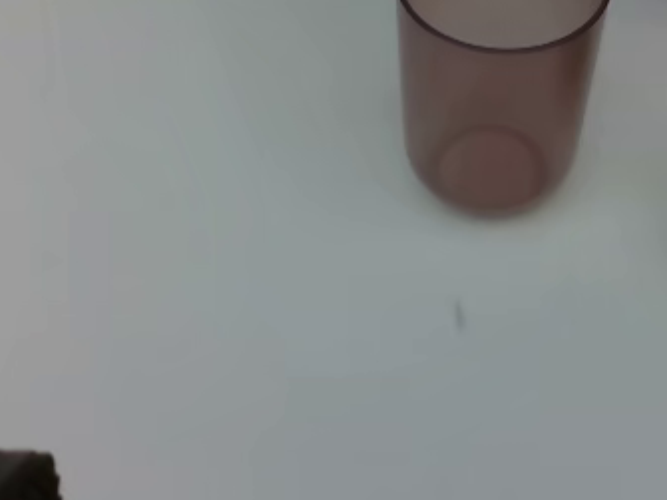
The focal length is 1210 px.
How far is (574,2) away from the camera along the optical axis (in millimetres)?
415

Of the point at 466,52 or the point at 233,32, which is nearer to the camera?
the point at 466,52

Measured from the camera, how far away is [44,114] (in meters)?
0.51

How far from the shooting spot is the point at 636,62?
0.51m

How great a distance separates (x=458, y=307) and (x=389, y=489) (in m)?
0.07

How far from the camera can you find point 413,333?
1.425ft

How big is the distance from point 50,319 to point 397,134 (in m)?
0.15

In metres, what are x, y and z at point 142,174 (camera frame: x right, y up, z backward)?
(-0.076, 0.030, -0.485)

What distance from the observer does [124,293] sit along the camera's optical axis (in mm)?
452

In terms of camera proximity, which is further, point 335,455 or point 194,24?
point 194,24

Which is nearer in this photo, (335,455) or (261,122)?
(335,455)

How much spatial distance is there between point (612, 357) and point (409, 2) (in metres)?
0.14

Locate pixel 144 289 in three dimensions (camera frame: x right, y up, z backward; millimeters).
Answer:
(-69, -14, -452)

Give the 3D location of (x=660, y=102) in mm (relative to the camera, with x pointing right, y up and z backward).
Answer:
(135, 61, -493)

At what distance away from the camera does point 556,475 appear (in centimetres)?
40.0

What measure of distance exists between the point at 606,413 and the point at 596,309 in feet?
0.14

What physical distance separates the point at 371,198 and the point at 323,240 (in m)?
0.03

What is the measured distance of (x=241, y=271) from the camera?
0.45 m

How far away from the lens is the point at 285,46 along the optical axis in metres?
0.52

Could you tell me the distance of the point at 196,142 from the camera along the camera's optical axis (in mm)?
493

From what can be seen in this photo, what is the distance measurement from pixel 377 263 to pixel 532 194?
0.210 ft
